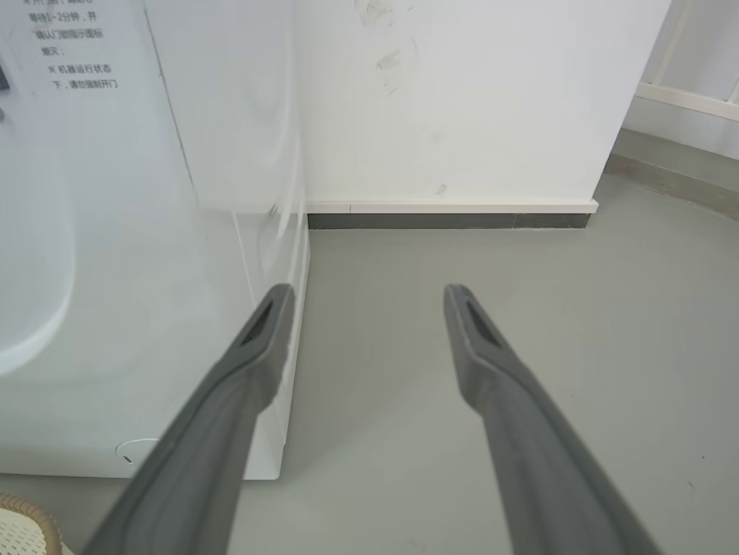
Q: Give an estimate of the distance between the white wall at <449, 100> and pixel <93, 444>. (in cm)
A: roughly 79cm
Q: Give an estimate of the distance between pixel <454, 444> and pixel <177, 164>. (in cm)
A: roughly 50cm
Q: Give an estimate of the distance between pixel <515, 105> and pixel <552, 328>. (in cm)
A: roughly 45cm
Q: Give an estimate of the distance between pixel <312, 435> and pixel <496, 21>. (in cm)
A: roughly 76cm
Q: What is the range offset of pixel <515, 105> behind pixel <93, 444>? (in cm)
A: Just about 37cm.
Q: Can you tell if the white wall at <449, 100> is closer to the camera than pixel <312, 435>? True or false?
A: False
